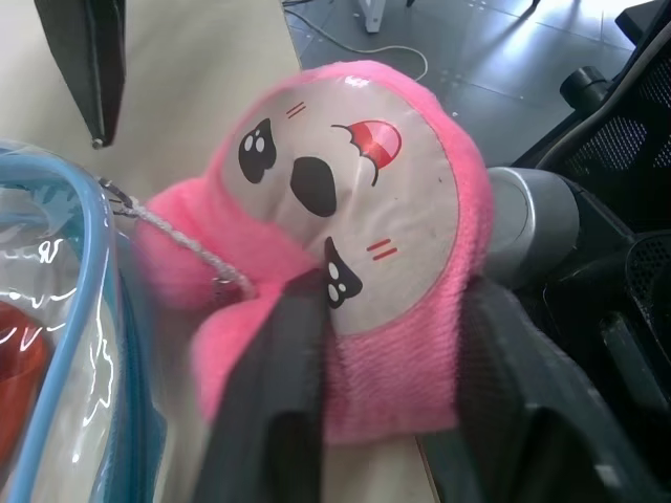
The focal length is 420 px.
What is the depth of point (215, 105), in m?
0.181
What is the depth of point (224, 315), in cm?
10.6
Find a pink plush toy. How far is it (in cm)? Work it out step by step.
Pixel: (346, 173)
Endpoints: (289, 80), (382, 436)
Apparent size = sqrt((382 - 289)^2 + (436 - 80)^2) = 368 px
Physical size ≈ 8.6 cm
Distance from the camera = focal length * physical size / apparent size = 420 * 8.6 / 368 = 9.8 cm
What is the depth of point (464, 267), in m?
0.076
